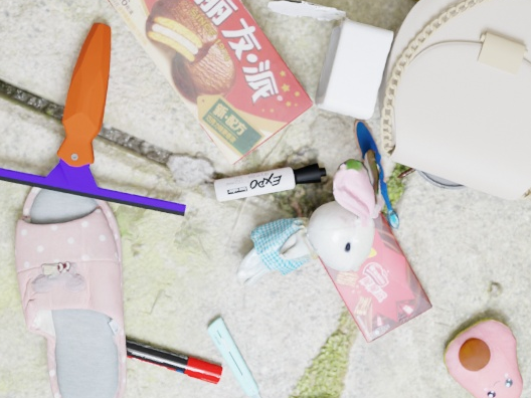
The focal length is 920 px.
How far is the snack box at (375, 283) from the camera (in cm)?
107.5
